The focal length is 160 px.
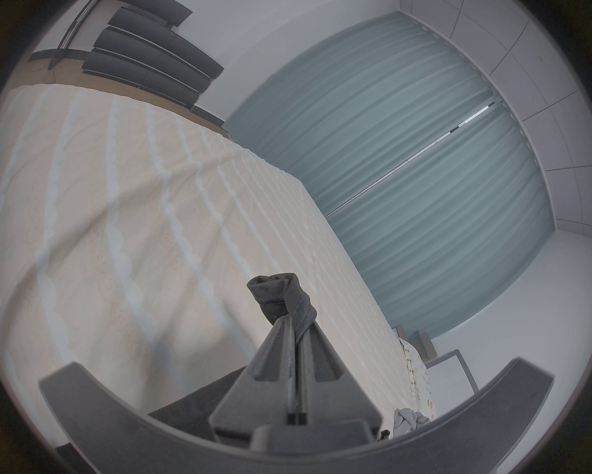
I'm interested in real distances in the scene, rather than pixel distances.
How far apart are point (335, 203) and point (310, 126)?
797mm

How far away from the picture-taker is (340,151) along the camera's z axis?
1.28 meters

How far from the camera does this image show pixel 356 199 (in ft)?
4.15

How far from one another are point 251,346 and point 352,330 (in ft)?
1.20

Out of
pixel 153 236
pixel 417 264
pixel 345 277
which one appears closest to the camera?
pixel 153 236

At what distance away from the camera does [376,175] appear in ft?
3.92

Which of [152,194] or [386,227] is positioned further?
[386,227]

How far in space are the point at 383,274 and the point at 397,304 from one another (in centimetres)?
36.7

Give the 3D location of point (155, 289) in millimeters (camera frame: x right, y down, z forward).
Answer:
(-130, 49, 116)

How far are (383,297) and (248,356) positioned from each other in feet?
4.98

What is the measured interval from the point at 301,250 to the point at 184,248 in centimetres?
31.3

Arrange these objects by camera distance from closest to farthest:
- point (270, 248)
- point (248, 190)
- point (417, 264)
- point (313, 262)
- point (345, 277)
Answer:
point (270, 248) < point (248, 190) < point (313, 262) < point (345, 277) < point (417, 264)

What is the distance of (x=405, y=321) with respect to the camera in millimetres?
1299

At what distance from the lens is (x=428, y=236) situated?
3.673 feet

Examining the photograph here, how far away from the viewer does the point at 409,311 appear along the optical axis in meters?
1.27

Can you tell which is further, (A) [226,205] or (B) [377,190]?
(B) [377,190]

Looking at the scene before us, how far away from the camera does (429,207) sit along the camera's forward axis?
3.530 feet

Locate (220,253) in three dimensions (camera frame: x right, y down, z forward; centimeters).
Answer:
(-10.2, 2.2, 20.9)

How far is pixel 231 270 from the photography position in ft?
0.69

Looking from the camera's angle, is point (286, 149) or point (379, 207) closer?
point (379, 207)

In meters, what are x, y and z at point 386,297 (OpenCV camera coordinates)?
(0.846, 0.555, 1.311)

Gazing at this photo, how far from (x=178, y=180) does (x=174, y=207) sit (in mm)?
58

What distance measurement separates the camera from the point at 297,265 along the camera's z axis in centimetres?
37.0
